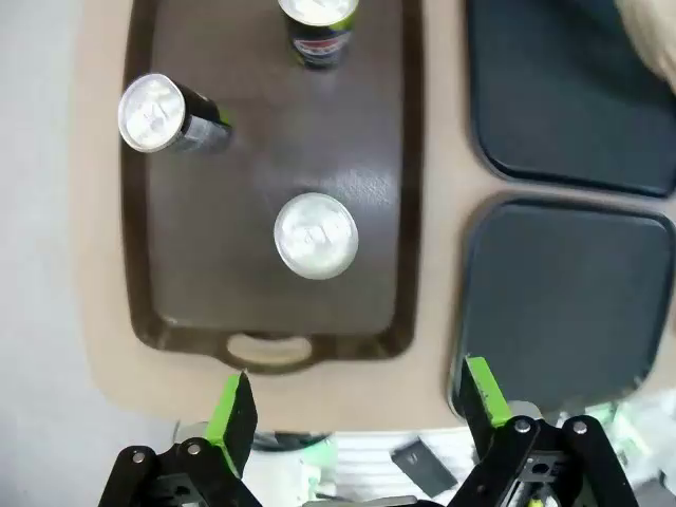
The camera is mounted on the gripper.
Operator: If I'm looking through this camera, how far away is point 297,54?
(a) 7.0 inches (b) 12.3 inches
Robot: (b)
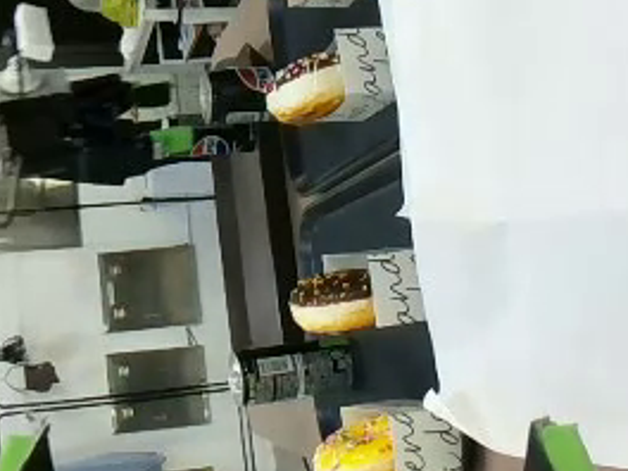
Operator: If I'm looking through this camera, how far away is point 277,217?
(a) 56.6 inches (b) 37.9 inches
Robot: (b)
